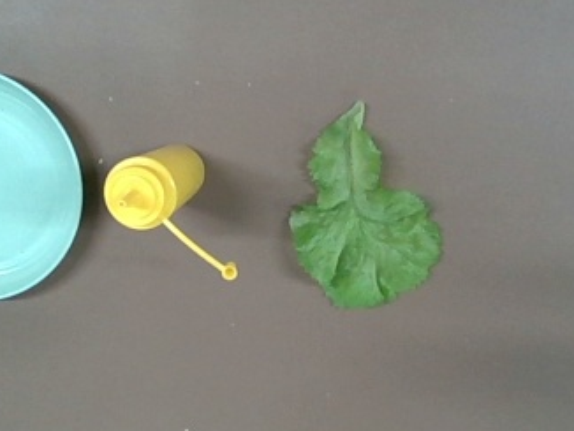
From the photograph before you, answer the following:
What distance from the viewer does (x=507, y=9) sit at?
547 millimetres

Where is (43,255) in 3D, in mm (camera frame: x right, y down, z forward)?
(-208, 35, 576)

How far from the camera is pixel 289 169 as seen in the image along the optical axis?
22.64 inches

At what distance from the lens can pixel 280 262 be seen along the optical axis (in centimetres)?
59.0

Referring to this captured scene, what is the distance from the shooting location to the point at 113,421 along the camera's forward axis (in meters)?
0.621

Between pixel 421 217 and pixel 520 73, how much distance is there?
141 mm

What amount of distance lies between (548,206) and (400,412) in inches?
8.74

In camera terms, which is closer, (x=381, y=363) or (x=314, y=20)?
(x=314, y=20)

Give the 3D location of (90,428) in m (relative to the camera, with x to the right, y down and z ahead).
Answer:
(-0.182, 0.197, 0.623)

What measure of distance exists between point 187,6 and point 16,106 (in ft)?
0.536

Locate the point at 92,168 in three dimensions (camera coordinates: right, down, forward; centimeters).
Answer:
(-16.6, -4.0, 57.8)

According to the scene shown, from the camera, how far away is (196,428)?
24.42 inches

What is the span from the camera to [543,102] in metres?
0.559

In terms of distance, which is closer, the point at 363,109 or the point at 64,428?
the point at 363,109

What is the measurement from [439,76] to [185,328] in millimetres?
305

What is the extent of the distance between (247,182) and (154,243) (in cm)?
9.8

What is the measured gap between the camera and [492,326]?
23.41 inches

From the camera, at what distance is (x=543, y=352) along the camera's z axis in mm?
598

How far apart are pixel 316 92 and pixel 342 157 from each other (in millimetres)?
58

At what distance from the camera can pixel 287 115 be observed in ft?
1.858
